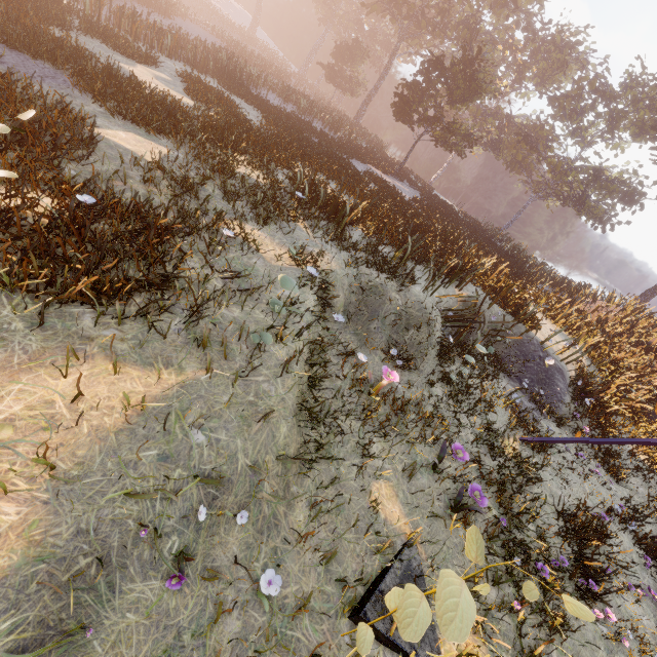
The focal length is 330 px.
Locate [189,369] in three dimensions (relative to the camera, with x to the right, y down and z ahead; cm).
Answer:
(-154, 45, 364)

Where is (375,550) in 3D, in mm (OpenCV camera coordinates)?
(599, 2849, 4211)

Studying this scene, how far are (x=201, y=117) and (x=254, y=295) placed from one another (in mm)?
8431

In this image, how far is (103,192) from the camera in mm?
5246

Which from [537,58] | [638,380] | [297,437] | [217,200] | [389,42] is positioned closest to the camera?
[297,437]

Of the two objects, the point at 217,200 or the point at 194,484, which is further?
the point at 217,200

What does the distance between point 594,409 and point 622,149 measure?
33.9 metres

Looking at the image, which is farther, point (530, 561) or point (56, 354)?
point (530, 561)

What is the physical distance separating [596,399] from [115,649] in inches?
567

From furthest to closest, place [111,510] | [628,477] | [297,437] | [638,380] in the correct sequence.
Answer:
[638,380], [628,477], [297,437], [111,510]

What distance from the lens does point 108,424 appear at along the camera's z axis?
2.82 meters

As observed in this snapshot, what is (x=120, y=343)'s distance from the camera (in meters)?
3.45

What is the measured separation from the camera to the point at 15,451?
2.40 m

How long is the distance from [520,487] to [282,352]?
5.96 meters

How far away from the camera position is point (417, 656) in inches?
141

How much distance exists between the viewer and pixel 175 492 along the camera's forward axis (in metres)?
2.86

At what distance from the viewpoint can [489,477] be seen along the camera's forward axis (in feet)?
21.4

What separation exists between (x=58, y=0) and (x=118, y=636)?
19.0m

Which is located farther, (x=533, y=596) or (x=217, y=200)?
(x=217, y=200)

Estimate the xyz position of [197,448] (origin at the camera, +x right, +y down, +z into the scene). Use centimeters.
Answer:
(-122, 112, 307)

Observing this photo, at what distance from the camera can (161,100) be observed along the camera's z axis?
31.1 ft

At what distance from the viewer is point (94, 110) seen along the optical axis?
7414 mm

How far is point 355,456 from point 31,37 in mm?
11990
